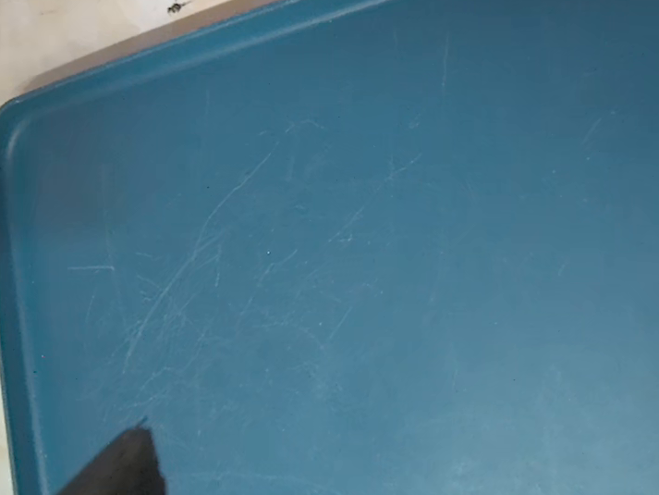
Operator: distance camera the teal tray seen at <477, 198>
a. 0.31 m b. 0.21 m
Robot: b
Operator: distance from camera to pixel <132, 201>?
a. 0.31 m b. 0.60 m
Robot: a
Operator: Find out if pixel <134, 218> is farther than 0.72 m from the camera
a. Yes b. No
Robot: b
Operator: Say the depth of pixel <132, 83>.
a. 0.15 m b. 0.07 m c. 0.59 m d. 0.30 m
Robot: d
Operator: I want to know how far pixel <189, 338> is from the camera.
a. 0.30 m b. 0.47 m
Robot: a
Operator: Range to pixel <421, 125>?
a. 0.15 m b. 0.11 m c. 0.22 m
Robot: c
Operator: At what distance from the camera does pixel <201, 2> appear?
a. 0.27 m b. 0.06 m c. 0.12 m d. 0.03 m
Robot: a
